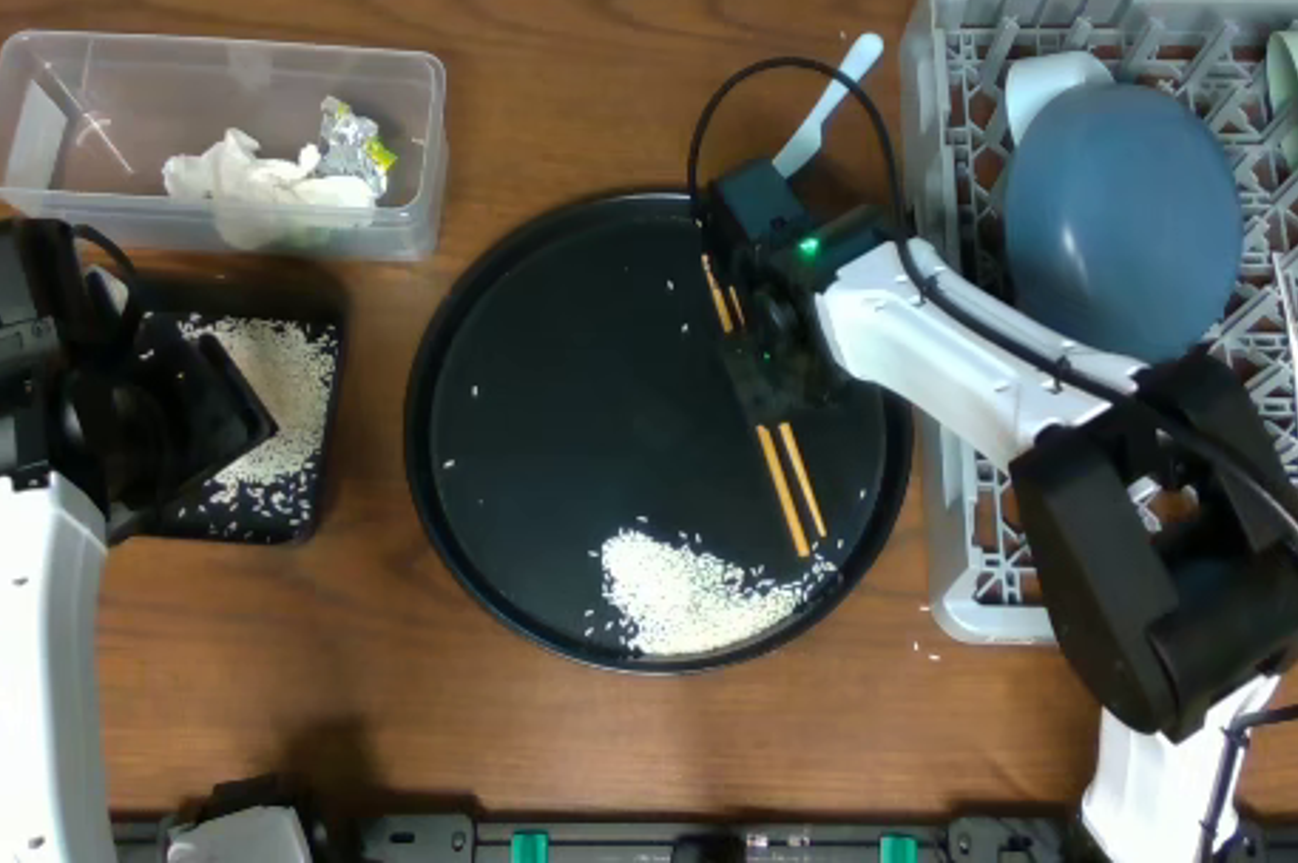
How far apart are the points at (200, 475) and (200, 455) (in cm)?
1.2
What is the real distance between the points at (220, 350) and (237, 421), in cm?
5.0
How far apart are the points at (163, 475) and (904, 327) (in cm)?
37.2
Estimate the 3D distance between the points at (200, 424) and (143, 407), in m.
0.046
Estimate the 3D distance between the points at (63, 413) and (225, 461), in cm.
17.3
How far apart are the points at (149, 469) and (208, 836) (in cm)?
19.8
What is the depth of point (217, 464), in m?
0.674
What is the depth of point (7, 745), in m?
0.425
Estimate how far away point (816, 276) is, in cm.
65.3
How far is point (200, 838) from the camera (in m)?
0.669
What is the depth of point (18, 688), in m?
0.436
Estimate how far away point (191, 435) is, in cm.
66.9
